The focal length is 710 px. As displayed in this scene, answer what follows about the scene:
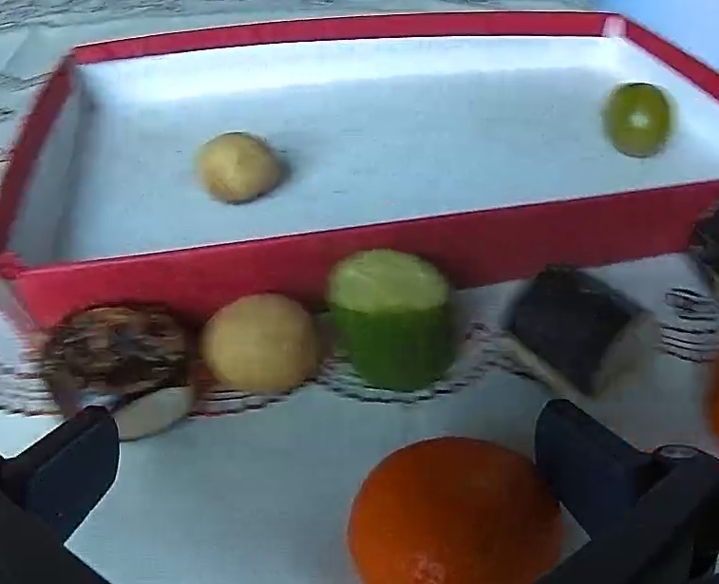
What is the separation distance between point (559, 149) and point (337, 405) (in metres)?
0.180

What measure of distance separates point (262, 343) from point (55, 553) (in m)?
0.116

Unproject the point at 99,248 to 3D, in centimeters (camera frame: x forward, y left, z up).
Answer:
(24.7, 9.4, 1.5)

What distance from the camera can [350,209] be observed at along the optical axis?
27.2cm

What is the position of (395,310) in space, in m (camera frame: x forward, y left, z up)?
(0.185, -0.009, -0.005)

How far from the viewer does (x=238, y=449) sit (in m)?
0.182

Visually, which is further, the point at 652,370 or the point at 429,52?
the point at 429,52

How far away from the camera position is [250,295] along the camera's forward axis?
0.203 meters

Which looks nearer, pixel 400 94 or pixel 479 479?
pixel 479 479

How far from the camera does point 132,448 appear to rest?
179 millimetres

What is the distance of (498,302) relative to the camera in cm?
23.0

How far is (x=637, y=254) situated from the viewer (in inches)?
9.70

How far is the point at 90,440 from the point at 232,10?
445 millimetres

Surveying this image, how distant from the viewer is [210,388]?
0.650 ft

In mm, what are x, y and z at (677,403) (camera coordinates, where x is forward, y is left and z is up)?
(194, -94, -34)

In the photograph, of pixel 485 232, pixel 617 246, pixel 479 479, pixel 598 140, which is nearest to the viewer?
pixel 479 479

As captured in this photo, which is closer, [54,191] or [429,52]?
[54,191]

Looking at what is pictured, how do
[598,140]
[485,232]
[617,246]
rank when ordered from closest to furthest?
[485,232], [617,246], [598,140]

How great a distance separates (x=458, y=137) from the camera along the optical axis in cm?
32.0

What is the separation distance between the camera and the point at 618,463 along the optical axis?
0.347ft

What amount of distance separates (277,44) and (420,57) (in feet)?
0.259

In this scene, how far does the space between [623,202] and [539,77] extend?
0.591ft

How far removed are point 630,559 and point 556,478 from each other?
0.057 meters
